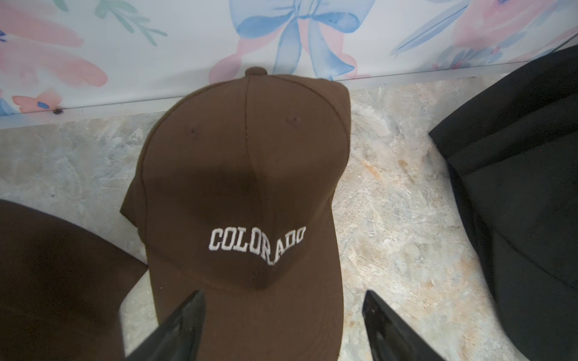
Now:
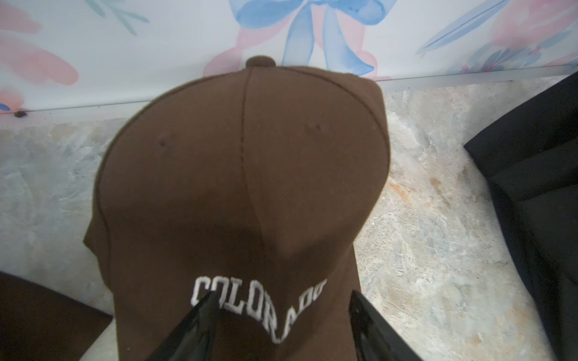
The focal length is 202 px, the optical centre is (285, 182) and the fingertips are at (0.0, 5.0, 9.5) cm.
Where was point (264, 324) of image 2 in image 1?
[262, 255]
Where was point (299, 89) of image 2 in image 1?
[285, 92]
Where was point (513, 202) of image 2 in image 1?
[460, 177]
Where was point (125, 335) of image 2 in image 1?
[160, 277]
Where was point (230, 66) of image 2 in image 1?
[231, 69]
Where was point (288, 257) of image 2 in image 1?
[279, 208]
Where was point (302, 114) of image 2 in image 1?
[287, 109]
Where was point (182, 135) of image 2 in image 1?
[205, 125]
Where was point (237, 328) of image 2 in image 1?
[243, 261]
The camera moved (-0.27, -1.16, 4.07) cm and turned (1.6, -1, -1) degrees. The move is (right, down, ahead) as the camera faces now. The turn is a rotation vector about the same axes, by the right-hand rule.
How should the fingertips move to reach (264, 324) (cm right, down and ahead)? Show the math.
Same point in image 1: (262, 255)
Lens distortion: small
Corrected for the turn = (262, 255) rotated by (-1.6, 1, 1) degrees = (264, 261)
Disparity in y = 261 - 324 = -63 px
Pixels from centre = 261 - 182 = 79 px
Depth = (focal length * move down - pixels from centre * move ahead) / disparity = (202 * (-1.16) - 79 * 4.07) / (-63) = (-234.32 - 321.53) / (-63) = -555.85 / (-63) = 8.8 cm
Right of the camera: about -0.9 cm
Down from the camera: about 5.8 cm
From the fingertips = (right, down, depth) - fingertips = (-0.9, 5.8, 8.8) - (0.0, 5.0, 9.5) = (-0.9, 0.8, -0.7) cm
Between the fingers? yes
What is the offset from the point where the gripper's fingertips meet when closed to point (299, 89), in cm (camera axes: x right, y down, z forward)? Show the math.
Same point in image 1: (285, 92)
Lens distortion: small, but non-square pixels can throw off triangulation
Depth by eye: about 8.8 cm
Right of the camera: about 0.6 cm
Down from the camera: about -3.8 cm
From the fingertips = (right, down, depth) - fingertips = (0.6, -3.8, 8.8) - (0.0, 5.0, 9.5) = (0.6, -8.8, -0.7) cm
Between the fingers? no
